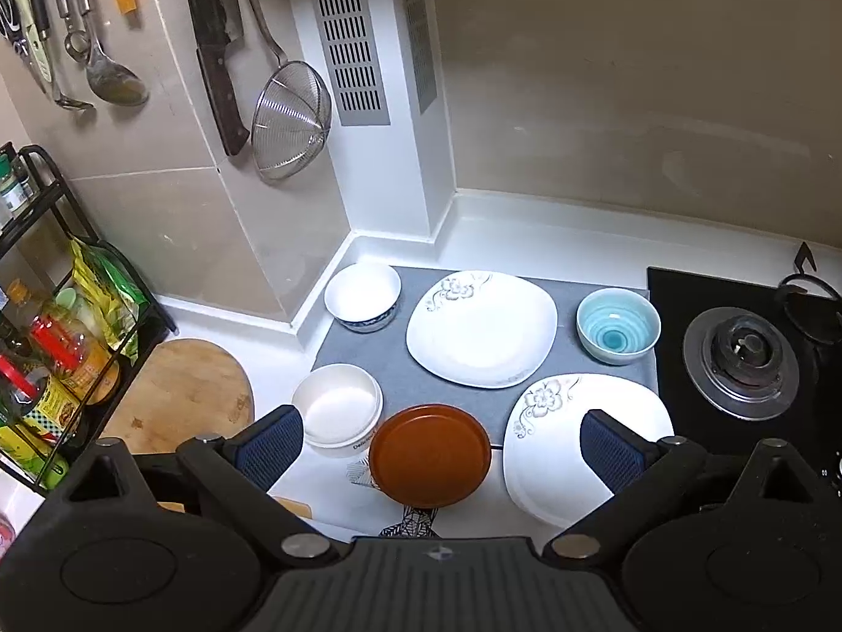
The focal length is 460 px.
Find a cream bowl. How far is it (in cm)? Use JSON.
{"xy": [338, 406], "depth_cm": 60.3}
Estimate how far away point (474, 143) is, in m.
0.768
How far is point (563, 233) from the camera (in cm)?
81.9
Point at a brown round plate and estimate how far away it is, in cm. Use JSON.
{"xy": [429, 456], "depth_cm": 54.4}
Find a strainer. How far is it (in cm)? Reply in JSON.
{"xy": [291, 120], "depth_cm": 50.1}
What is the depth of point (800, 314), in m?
0.618
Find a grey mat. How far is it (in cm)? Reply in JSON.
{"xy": [397, 368], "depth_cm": 65.2}
